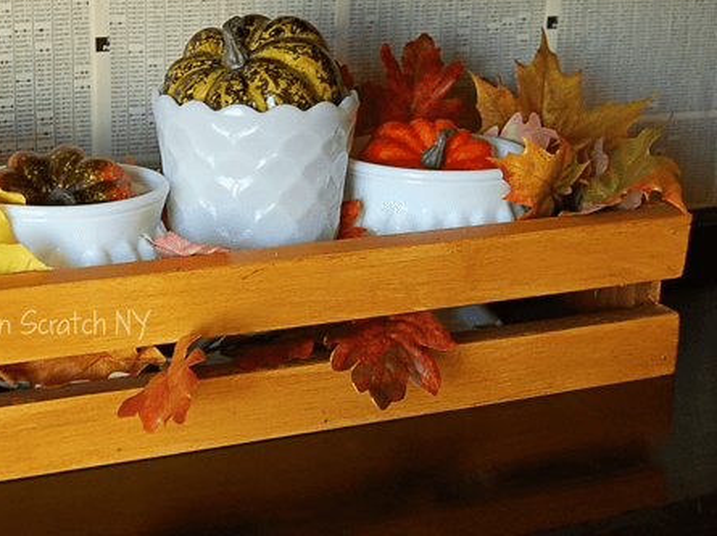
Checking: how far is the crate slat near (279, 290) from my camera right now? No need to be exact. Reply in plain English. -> Seen from the camera, the crate slat near (279, 290) lies at a depth of 109 cm.
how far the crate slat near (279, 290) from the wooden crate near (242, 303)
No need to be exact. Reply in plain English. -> The estimated distance from the wooden crate near (242, 303) to the crate slat near (279, 290) is 3 cm.
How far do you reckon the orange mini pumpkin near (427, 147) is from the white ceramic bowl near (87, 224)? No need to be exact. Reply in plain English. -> Measured point to point, the orange mini pumpkin near (427, 147) and the white ceramic bowl near (87, 224) are 29 cm apart.
